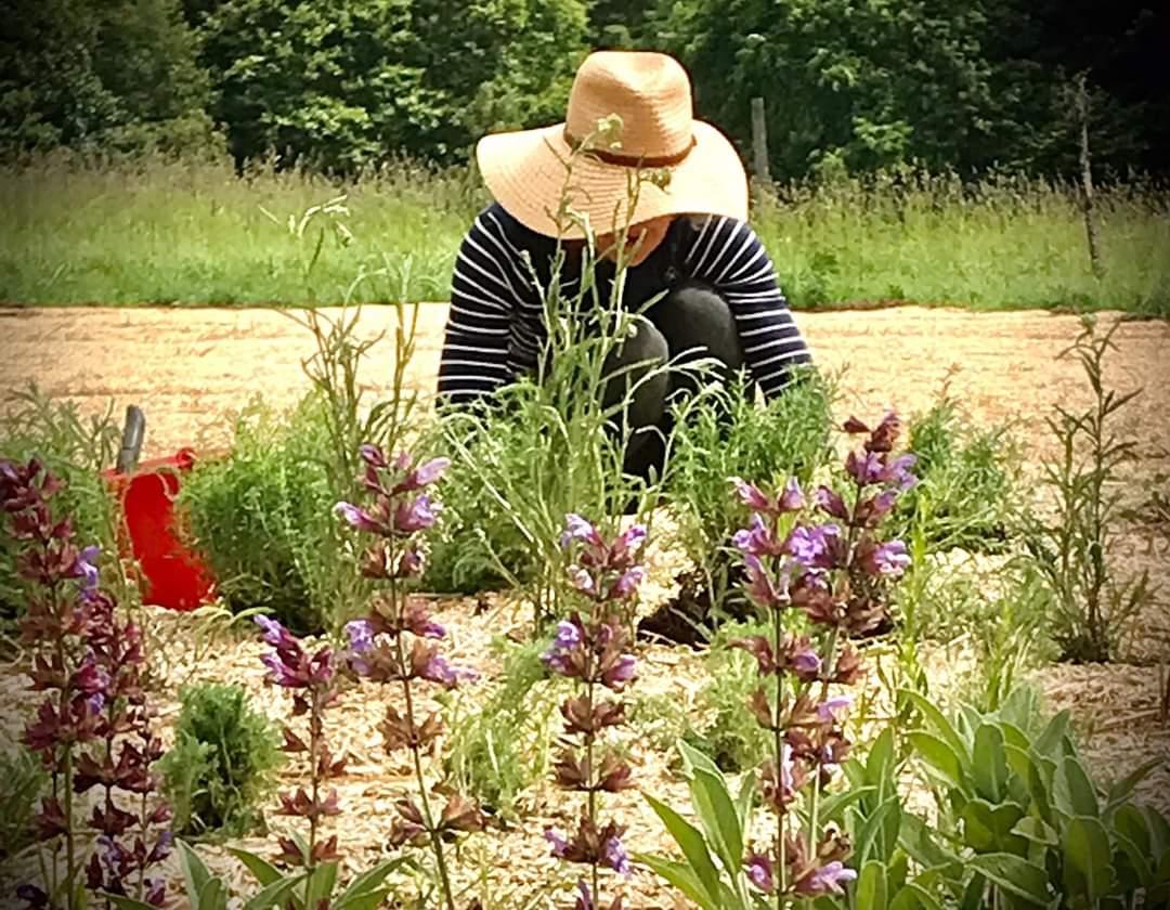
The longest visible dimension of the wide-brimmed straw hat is 0.37 m.
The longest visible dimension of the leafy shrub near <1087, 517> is 0.55 m.
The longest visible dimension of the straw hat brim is 0.40 m.
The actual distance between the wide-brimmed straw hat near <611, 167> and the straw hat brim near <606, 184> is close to 0.03 m.
